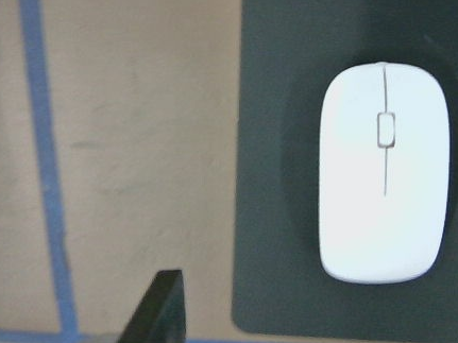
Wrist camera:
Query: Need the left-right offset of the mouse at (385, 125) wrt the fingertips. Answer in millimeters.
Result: right: 28 millimeters
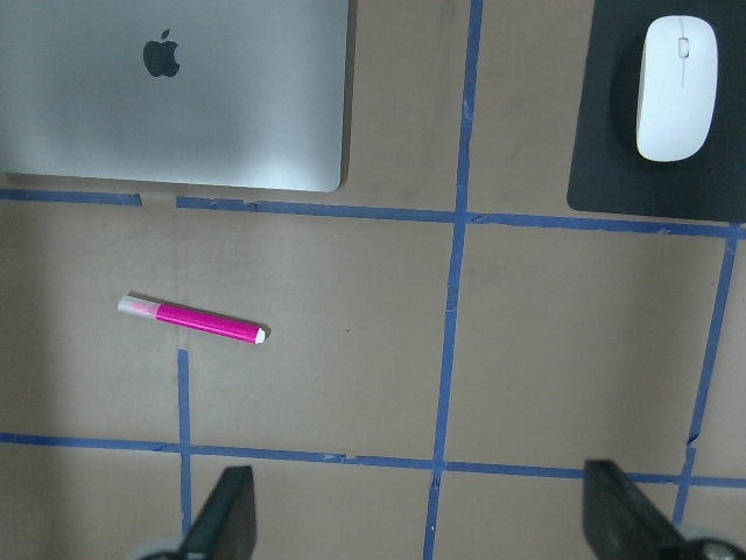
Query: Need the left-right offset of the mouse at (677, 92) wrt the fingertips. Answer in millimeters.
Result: right: 219 millimeters
